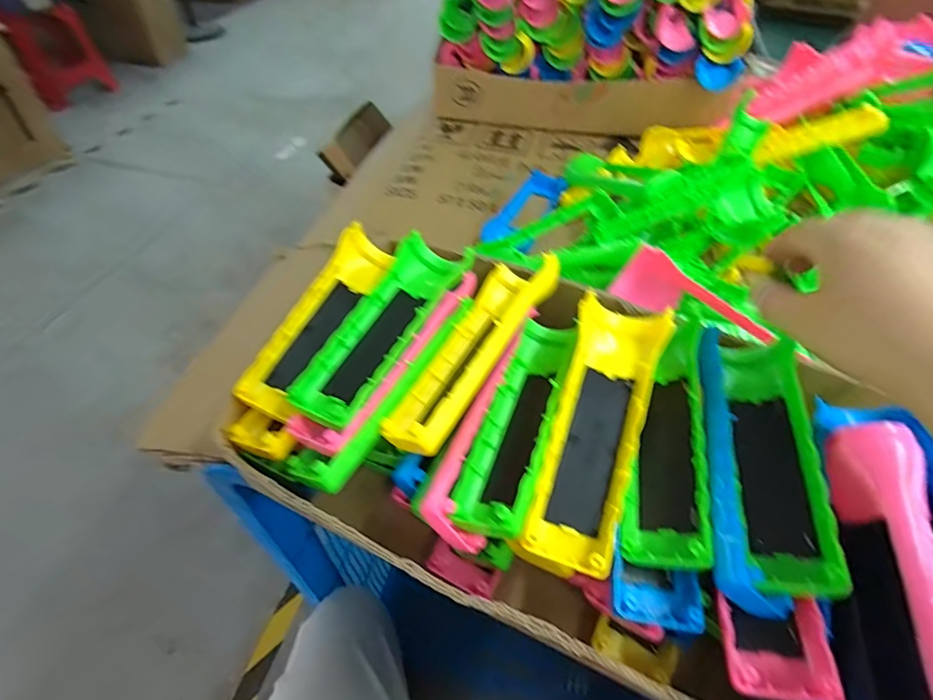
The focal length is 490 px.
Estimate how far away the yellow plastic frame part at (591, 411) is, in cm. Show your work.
Opposite edges: (625, 315), (556, 575)
Physical size ≈ 14.6 cm
Apparent size = √((625 − 556)² + (575 − 315)²) = 269 px
Depth = focal length × physical size / apparent size = 490 × 14.6 / 269 = 26.6 cm
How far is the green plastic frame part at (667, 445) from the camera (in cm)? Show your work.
Opposite edges: (679, 321), (679, 570)
Physical size ≈ 14.0 cm
Apparent size = 570 − 321 = 249 px
Depth = focal length × physical size / apparent size = 490 × 14.0 / 249 = 27.6 cm
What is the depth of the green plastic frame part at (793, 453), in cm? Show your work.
Opposite edges: (757, 347), (806, 595)
Physical size ≈ 13.6 cm
Apparent size = √((806 − 757)² + (595 − 347)²) = 253 px
Depth = focal length × physical size / apparent size = 490 × 13.6 / 253 = 26.3 cm
